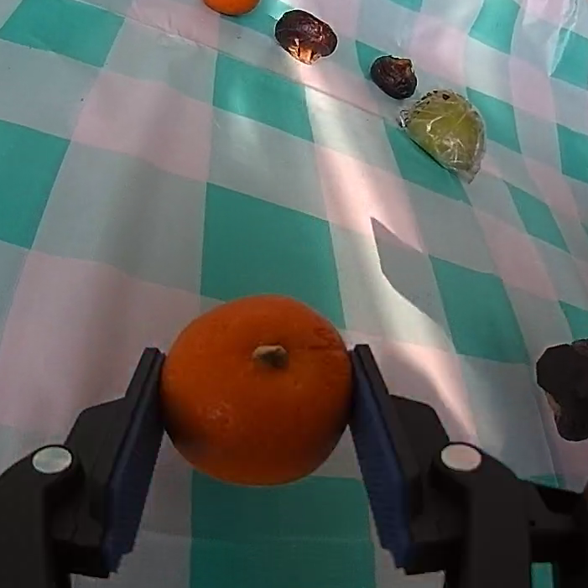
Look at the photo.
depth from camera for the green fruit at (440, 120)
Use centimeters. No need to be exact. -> Approx. 31 cm
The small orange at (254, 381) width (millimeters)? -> Approx. 39 mm
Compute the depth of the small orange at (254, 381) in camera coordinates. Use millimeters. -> Approx. 97 mm
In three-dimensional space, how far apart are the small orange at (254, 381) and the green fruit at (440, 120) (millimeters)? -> Approx. 260 mm
